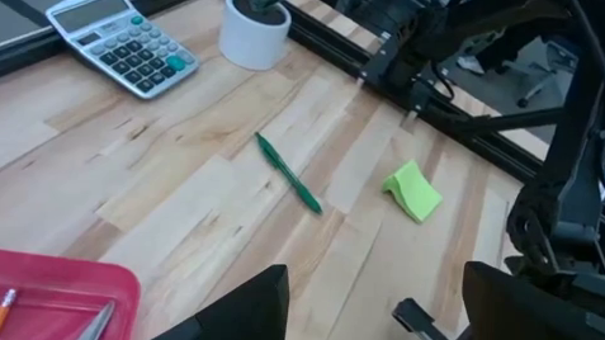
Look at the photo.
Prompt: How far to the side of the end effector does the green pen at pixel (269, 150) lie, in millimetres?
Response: Close to 98 millimetres left.

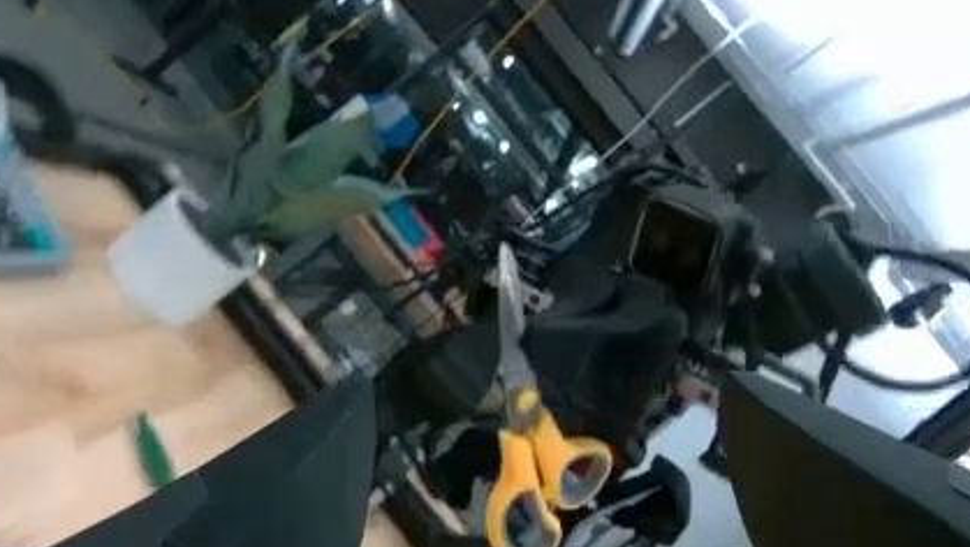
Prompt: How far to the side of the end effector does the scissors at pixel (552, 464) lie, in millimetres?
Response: Close to 26 millimetres right.

